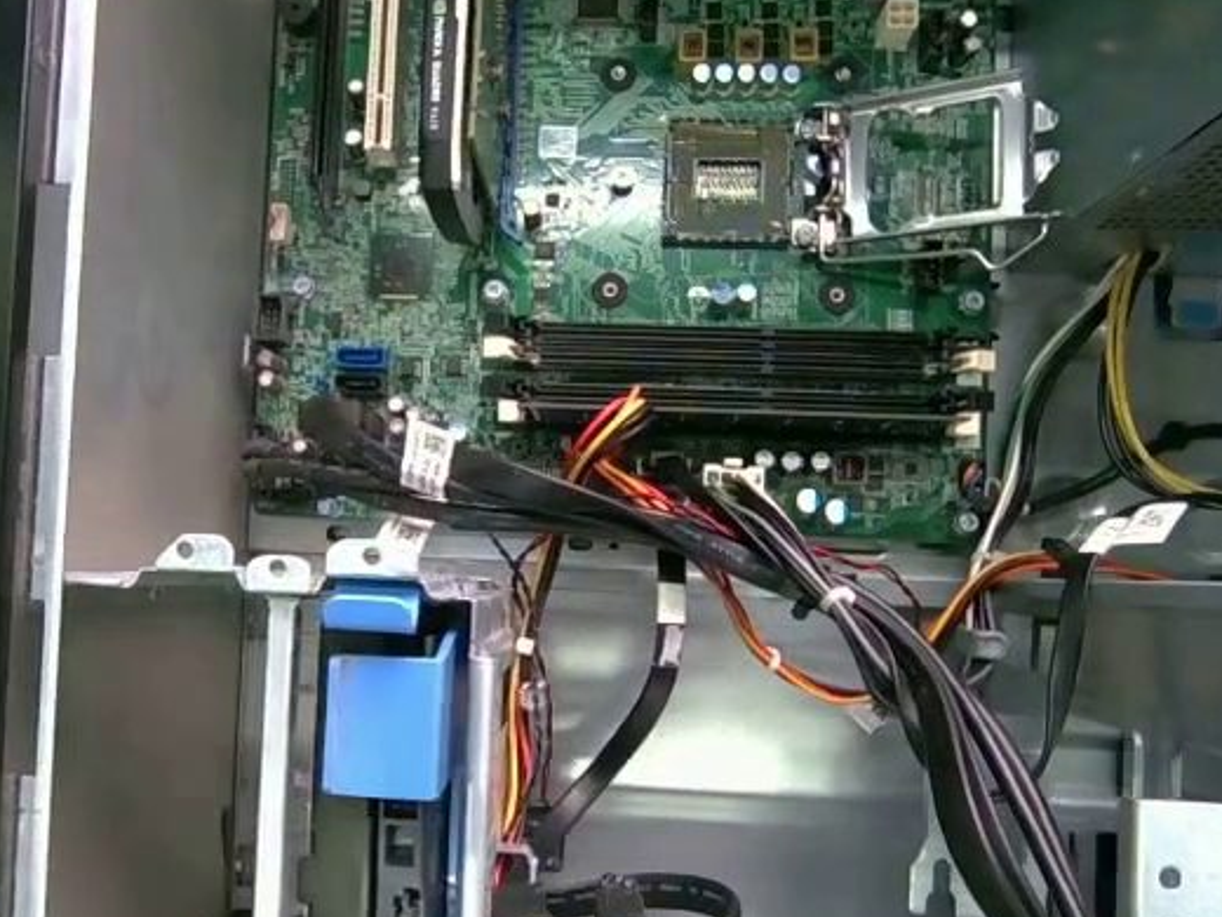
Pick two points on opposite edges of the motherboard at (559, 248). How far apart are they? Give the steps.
Real span ≈ 23.0 cm
Edges: (266, 243), (961, 257)
Span in pixels = √((961 - 266)² + (257 - 243)²) = 695 px
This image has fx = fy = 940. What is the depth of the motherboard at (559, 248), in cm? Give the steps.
Distance from the camera = focal length × real span / span in pixels = 940 × 23.0 / 695 = 31.1 cm
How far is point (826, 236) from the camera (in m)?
0.303
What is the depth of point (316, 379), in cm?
31.2
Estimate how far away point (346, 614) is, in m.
0.170
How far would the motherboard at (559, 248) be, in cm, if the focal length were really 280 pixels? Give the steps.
Distance from the camera = focal length × real span / span in pixels = 280 × 23.0 / 695 = 9.3 cm
